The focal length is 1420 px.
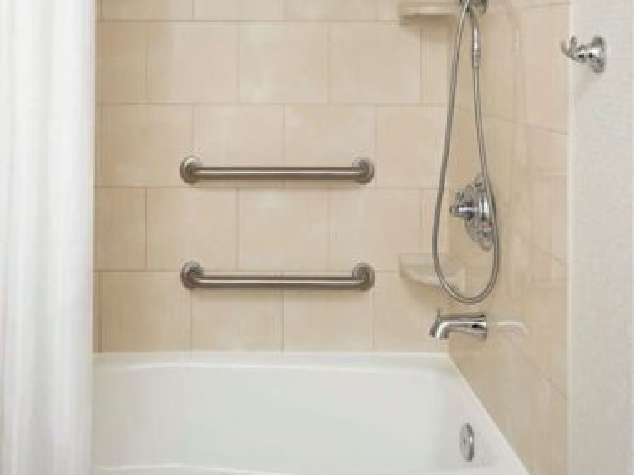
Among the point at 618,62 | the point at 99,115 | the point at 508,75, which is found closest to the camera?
the point at 618,62

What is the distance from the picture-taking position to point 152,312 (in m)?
3.55

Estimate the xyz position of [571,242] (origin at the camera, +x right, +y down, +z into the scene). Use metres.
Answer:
(0.41, 0.01, 2.30)

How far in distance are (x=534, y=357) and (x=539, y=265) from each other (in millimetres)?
166

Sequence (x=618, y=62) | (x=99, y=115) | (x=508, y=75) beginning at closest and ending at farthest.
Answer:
(x=618, y=62)
(x=508, y=75)
(x=99, y=115)

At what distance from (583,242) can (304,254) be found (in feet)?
4.63

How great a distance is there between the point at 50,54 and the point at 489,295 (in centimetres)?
113

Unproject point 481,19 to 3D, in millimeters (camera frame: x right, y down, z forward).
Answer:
(351, -468, 3082)

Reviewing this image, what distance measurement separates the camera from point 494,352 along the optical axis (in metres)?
2.93

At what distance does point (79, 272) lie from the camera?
2331mm

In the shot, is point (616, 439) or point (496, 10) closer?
point (616, 439)

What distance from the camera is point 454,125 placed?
11.5ft

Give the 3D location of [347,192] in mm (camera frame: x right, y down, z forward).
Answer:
(76, -112, 3559)

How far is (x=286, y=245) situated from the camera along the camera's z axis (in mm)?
3565

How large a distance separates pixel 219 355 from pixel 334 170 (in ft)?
1.78

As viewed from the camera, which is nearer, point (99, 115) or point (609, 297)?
point (609, 297)

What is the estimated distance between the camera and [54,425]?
7.70 ft

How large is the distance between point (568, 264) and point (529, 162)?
0.36 metres

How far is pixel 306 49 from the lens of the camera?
3.53 metres

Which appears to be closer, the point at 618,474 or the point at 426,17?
the point at 618,474

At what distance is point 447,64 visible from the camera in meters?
3.53

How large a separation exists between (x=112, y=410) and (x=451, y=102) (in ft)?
3.58

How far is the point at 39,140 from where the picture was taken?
2313 millimetres
